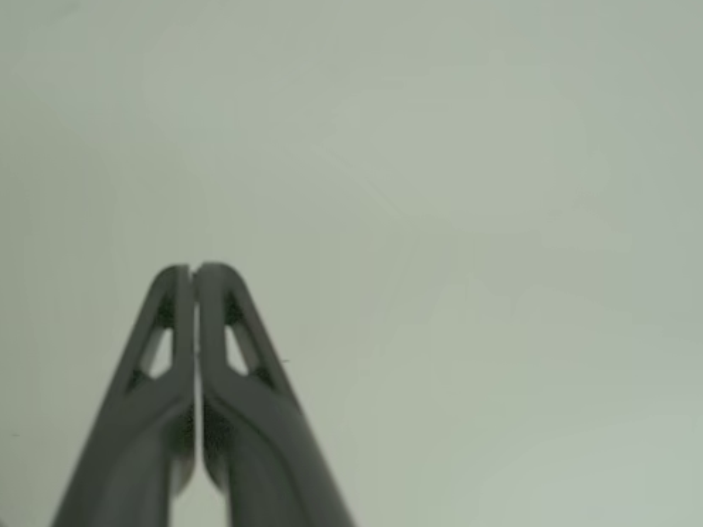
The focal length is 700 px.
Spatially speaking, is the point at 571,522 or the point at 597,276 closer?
the point at 597,276

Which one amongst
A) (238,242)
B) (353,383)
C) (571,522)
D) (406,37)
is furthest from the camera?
(571,522)

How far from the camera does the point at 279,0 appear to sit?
1.945 feet

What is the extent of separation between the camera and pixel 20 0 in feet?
1.791

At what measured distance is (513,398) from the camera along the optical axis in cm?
92.2

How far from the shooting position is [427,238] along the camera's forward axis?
76.4cm

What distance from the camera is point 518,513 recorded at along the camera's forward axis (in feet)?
3.484

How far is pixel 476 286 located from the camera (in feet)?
2.656

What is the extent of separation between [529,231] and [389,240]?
0.143m

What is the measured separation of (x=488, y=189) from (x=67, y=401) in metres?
0.550

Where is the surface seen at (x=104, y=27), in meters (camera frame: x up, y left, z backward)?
(0.210, 0.214, -0.574)

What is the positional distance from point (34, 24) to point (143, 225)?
23.0 centimetres

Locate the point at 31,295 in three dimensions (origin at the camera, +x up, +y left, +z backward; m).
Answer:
(-0.038, 0.353, -0.724)

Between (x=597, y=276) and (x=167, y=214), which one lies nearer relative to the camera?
(x=167, y=214)

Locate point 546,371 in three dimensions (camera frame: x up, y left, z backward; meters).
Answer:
(-0.127, -0.224, -0.902)

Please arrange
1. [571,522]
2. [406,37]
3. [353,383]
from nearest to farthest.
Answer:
1. [406,37]
2. [353,383]
3. [571,522]

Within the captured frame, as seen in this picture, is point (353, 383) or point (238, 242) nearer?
point (238, 242)

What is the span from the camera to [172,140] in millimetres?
649

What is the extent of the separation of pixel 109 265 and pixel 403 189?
12.49 inches

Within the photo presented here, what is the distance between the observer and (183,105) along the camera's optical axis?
24.83 inches

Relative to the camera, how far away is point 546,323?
2.806 feet

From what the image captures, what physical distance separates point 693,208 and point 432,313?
0.276 metres

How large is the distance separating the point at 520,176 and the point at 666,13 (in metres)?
0.184
